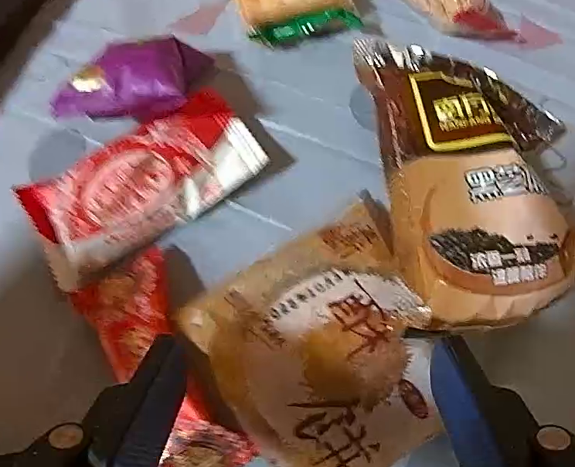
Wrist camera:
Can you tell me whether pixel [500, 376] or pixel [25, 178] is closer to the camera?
Pixel [500, 376].
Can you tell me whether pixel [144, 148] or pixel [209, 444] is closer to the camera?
Pixel [209, 444].
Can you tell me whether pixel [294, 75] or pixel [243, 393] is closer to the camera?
Pixel [243, 393].
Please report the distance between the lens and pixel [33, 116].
208mm.
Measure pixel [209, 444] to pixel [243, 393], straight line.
20mm.
